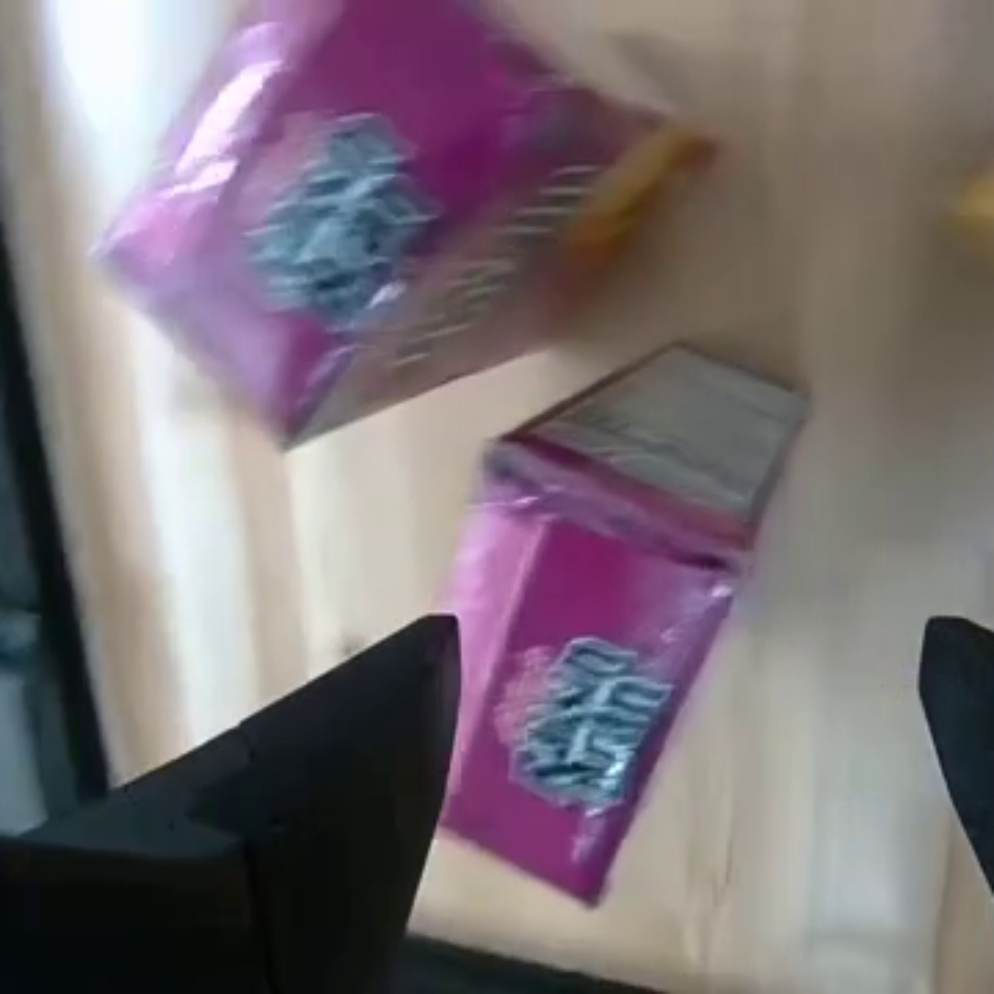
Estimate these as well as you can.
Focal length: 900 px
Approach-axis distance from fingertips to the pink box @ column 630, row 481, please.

3.5 cm

